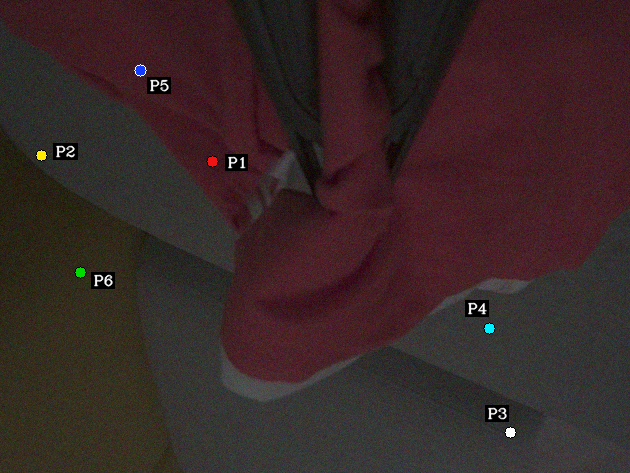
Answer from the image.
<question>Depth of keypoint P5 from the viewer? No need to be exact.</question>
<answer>It's roughly 19 cm from the lens.</answer>
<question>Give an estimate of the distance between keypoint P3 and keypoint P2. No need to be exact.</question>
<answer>Somewhere around 57 cm.</answer>
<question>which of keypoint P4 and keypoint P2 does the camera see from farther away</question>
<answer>Keypoint P2 is deeper.</answer>
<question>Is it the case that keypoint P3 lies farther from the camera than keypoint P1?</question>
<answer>Yes.</answer>
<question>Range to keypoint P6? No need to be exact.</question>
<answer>51 cm.</answer>
